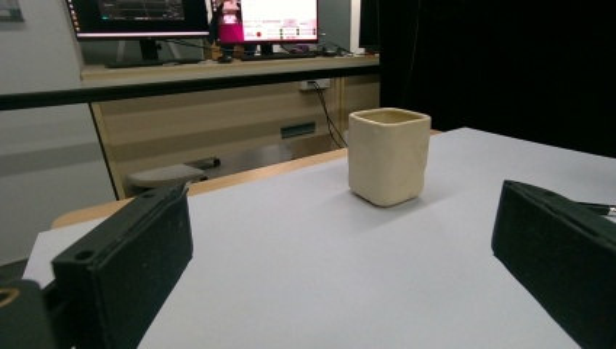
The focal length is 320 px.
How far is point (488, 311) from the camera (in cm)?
23.9
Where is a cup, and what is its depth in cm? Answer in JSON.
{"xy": [388, 130], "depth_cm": 35.2}
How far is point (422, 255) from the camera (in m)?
0.306
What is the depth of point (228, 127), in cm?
151.5
